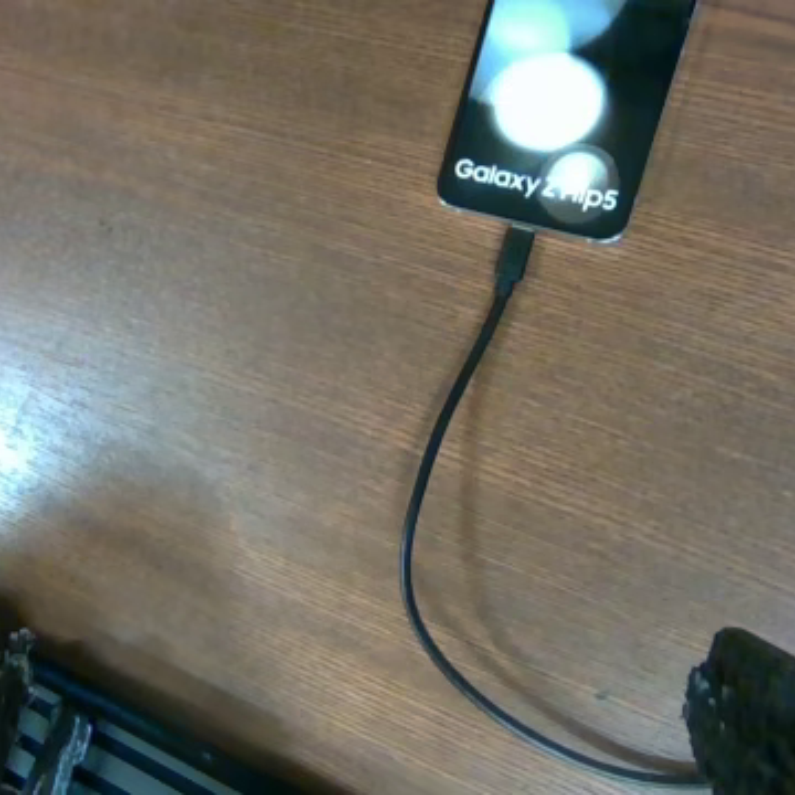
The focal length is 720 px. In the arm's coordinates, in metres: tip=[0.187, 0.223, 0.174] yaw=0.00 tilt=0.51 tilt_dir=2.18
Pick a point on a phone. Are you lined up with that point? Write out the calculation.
Phone: pixel (575, 56)
Spot straight below the gripper: (514, 481)
Gap right in the image ≈ 0.021 m
Gap up in the image ≈ 0.153 m
Image right, in the arm's axes = (cos(yaw), sin(yaw)) = (cos(0.00), sin(0.00)) = (1.000, 0.000)
Image up, in the arm's axes = (-sin(yaw), cos(yaw)) = (0.000, 1.000)
Move = gap right × image right + gap up × image up = 0.021 × (1.000, 0.000) + 0.153 × (0.000, 1.000) = (0.021, 0.153) m
Goal = tip + move = (0.187, 0.223) + (0.021, 0.153) = (0.208, 0.376) m
Distance to move = √(0.021² + 0.153²) = 0.154 m
Lined up (within 0.02 m)? 0.154 ≥ 0.02, so no
